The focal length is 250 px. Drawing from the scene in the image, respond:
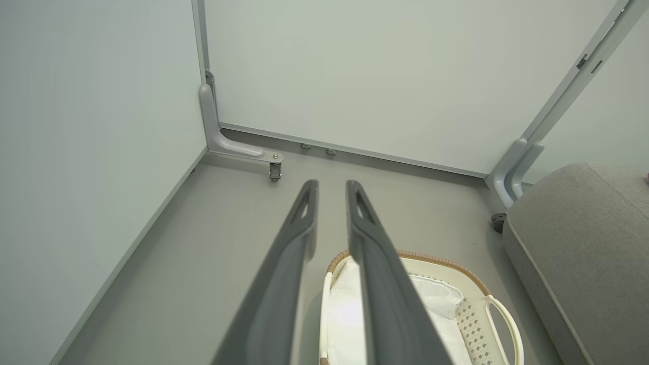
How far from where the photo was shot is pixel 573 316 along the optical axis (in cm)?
43.2

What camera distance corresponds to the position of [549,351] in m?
0.504

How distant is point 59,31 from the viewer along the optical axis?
0.237 meters

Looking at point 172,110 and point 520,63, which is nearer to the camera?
point 172,110

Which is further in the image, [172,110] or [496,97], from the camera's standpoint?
[496,97]

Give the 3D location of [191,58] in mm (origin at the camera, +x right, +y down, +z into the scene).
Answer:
(-279, -246, 513)

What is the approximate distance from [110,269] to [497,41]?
932 mm

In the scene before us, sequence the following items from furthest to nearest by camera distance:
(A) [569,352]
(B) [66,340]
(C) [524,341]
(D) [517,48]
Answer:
(D) [517,48] → (C) [524,341] → (A) [569,352] → (B) [66,340]

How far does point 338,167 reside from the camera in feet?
2.773

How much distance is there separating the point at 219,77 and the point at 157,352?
0.635m

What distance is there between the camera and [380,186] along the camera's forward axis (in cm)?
81.1

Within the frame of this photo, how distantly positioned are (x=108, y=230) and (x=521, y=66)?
3.137ft

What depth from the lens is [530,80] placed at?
643 mm

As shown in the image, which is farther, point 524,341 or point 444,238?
point 444,238

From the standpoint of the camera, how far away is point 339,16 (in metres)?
0.575

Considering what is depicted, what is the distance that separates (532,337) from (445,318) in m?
0.250

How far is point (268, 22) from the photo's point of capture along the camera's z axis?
589 mm

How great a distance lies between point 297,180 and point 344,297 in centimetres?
39.3

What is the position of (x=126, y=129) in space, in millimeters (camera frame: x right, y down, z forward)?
(-303, -69, 369)

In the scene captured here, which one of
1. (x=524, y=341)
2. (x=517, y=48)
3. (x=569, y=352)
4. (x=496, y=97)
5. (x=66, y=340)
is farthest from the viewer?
(x=496, y=97)

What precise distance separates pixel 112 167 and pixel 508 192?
106.0 centimetres

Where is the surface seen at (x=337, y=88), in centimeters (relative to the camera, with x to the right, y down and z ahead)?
(3.6, -23.9, 68.6)

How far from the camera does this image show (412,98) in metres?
0.693
